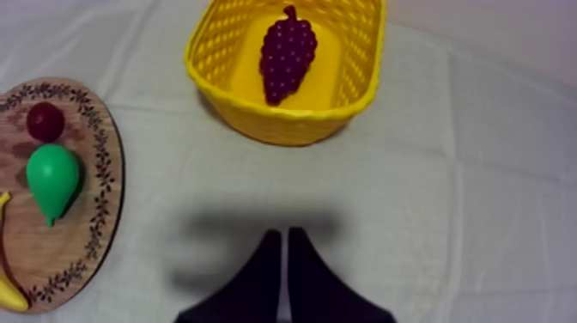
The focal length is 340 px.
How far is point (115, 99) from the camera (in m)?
0.368
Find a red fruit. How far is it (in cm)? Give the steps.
Location: (289, 46)
Edges: (263, 45), (308, 69)
Size in pixels = sqrt((308 - 263)**2 + (69 - 45)**2) = 51 px
True size ~ 5.9 cm
Distance = focal length * true size / size in pixels = 340 * 5.9 / 51 = 39.3 cm
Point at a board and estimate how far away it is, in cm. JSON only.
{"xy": [55, 255], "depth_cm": 29.3}
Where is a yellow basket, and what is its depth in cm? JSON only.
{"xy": [337, 91], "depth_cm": 39.7}
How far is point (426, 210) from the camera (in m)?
0.368
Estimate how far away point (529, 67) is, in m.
0.480
